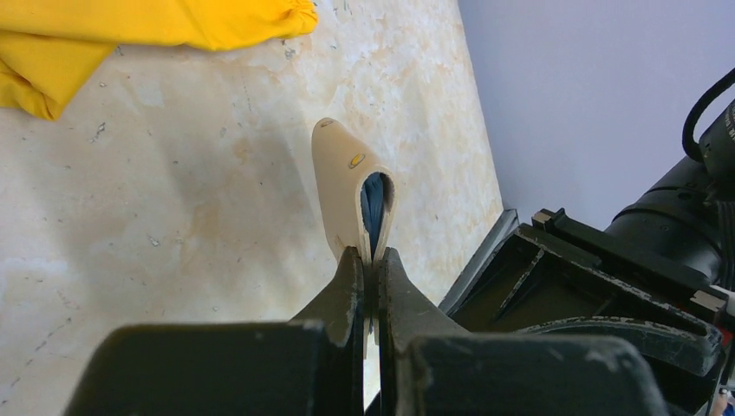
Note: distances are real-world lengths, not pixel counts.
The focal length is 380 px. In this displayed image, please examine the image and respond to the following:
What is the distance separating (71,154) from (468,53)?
1.965ft

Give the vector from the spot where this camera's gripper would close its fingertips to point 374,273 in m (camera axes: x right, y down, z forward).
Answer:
(0.000, 0.001, -0.031)

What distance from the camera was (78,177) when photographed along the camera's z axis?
0.149m

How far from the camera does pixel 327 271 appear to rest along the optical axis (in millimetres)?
266

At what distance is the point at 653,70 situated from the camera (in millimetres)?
568

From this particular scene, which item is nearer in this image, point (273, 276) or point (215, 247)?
point (215, 247)

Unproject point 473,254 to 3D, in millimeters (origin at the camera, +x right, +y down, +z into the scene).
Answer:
(140, 65, 523)

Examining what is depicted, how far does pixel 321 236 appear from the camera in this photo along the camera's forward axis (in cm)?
26.6

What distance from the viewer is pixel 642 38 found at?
0.562 metres

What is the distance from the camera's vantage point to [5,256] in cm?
12.9

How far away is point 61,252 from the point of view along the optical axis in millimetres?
142

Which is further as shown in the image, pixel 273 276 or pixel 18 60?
pixel 273 276

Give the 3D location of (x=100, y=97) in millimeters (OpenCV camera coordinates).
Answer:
(-118, -48, 159)

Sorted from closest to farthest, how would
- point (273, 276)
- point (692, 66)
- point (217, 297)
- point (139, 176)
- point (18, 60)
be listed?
point (18, 60)
point (139, 176)
point (217, 297)
point (273, 276)
point (692, 66)

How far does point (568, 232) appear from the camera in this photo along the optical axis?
197 mm

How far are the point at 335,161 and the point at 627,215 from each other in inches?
6.82

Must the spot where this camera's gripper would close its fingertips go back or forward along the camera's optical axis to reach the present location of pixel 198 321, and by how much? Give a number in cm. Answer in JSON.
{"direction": "forward", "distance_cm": 3.4}

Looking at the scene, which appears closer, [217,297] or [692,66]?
[217,297]

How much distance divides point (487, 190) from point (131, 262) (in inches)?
21.18

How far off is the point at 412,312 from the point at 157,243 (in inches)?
5.51

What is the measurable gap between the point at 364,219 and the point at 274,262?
11.6 centimetres

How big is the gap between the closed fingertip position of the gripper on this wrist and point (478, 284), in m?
0.090

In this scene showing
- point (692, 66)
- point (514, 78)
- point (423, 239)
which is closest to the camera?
point (423, 239)

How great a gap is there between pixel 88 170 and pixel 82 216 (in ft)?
0.063

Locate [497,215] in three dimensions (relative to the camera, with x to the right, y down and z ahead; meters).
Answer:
(0.214, 0.013, 0.644)

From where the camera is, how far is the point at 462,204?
505 millimetres

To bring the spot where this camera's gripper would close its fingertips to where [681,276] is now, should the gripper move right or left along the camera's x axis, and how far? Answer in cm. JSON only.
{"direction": "right", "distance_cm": 13.4}
